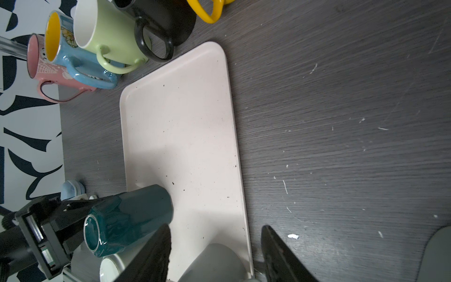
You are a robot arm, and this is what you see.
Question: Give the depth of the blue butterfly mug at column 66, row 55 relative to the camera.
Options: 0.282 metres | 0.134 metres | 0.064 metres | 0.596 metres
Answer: 0.282 metres

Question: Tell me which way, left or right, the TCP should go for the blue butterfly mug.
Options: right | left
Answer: left

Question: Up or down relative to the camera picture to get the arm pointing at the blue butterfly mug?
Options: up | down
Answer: up

